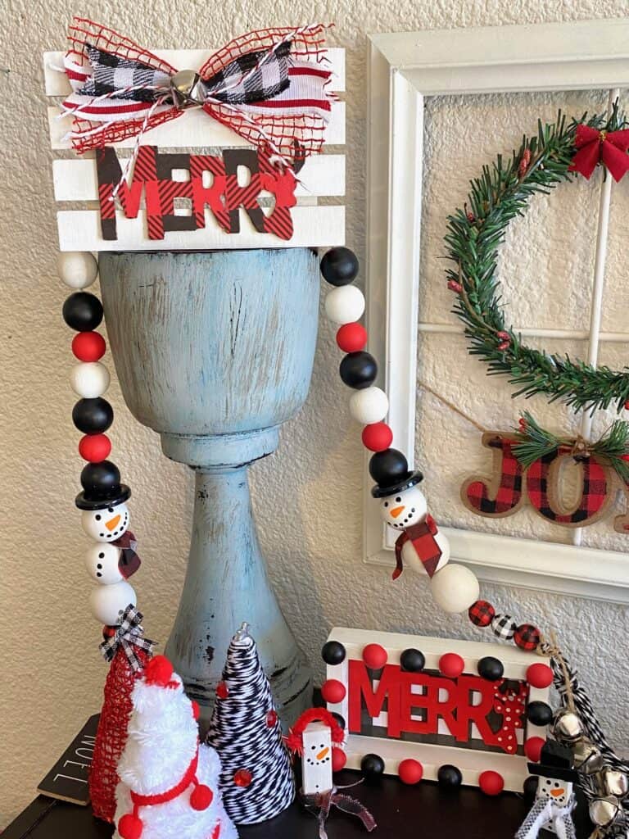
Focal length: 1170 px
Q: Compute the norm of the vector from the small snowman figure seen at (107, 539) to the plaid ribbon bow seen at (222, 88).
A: 34.5 cm
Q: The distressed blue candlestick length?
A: 34.6 cm
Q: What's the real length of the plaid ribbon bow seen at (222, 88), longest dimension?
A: 18.2 cm
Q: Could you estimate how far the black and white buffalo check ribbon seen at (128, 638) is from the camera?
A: 87.9 cm
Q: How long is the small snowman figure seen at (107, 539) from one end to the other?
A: 12.5 cm
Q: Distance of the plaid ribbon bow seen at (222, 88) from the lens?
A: 81.7 cm
